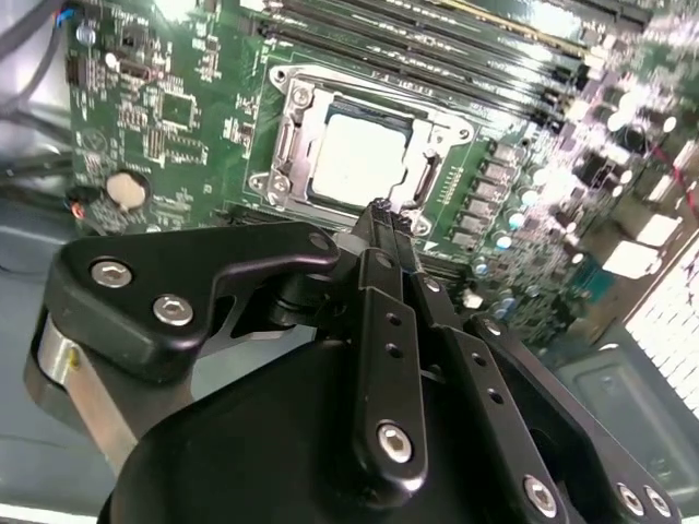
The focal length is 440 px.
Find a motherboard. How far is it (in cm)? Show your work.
Position in the image: (525, 128)
Edge pixels: (76, 173), (678, 173)
Span in the image = 678 − 76 = 602 px
True span ≈ 30.8 cm
Distance from the camera = focal length × true span ÷ span in the image = 440 × 30.8 ÷ 602 = 22.5 cm
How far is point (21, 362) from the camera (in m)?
0.18
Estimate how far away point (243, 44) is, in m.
0.20
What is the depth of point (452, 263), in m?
0.26
